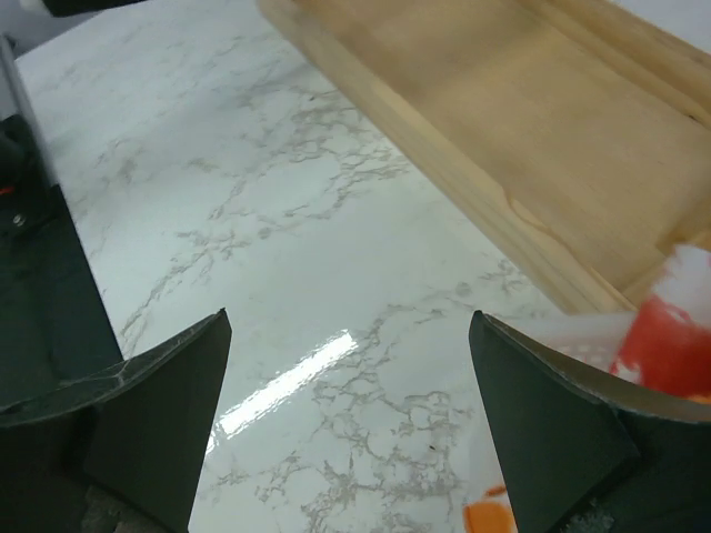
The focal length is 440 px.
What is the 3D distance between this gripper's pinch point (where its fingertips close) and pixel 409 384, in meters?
0.208

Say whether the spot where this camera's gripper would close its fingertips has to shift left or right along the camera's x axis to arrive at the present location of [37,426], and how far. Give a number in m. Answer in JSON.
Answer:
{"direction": "left", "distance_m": 0.043}

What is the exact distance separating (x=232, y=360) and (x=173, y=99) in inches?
13.79

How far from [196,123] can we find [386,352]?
35.3 cm

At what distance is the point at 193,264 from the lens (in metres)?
0.421

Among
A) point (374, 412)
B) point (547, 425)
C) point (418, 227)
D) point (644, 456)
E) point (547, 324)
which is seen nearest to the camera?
point (644, 456)

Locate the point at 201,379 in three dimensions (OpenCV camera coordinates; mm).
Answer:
(-43, 32, 123)

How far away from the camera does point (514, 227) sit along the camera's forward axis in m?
0.333

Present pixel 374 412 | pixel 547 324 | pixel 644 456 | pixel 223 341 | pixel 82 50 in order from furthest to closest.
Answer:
1. pixel 82 50
2. pixel 374 412
3. pixel 547 324
4. pixel 223 341
5. pixel 644 456

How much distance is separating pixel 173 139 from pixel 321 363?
12.84 inches

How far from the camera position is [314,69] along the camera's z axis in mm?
513

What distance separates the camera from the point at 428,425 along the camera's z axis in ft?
1.061

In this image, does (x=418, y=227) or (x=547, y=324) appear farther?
(x=418, y=227)

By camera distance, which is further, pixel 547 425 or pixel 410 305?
pixel 410 305

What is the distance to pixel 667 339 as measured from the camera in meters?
0.202

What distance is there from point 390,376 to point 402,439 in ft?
0.155

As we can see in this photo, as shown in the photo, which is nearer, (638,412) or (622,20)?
(638,412)

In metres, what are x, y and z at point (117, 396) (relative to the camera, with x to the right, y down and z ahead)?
(-0.045, 0.024, 0.081)

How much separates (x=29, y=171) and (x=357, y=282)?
421 millimetres

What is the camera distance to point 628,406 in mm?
72

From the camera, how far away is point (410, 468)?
0.313m

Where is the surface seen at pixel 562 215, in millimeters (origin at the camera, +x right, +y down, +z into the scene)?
(181, -45, 374)

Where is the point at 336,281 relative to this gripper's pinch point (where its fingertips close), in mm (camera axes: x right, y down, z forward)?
(-14, -8, 239)

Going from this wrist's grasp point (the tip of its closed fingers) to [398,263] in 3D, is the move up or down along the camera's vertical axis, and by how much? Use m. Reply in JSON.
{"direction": "up", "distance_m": 0.024}

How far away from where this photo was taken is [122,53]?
59.2 cm

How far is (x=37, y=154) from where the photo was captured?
1.706 feet

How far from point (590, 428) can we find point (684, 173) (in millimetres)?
401
